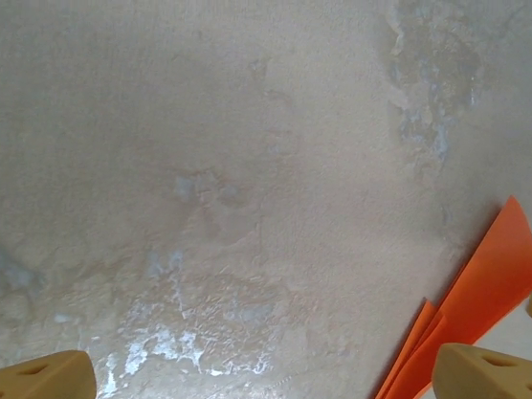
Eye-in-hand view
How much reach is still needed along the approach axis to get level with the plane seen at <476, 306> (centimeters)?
12.5 cm
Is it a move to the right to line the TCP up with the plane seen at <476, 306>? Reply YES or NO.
YES
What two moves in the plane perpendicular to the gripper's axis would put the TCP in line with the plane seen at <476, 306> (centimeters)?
right by 14.1 cm; down by 7.9 cm
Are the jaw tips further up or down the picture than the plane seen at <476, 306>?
down
